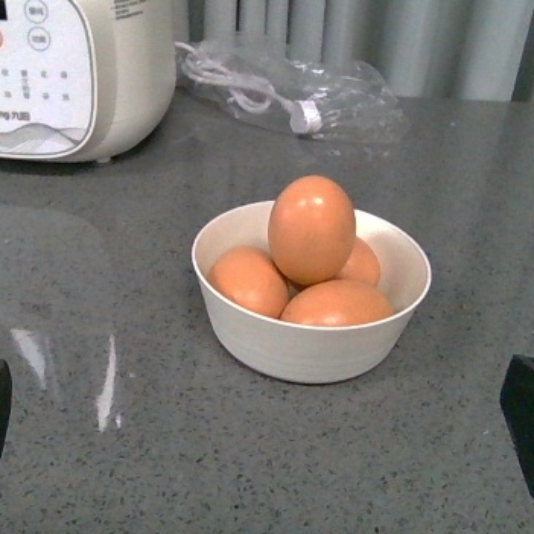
- the white bowl at pixel [305, 350] left or right of hand: Right
- fingertips → the big white appliance at pixel [35, 35]: 0.383 m
- remaining fingertip advance to the white bowl at pixel [305, 350]: 0.133 m
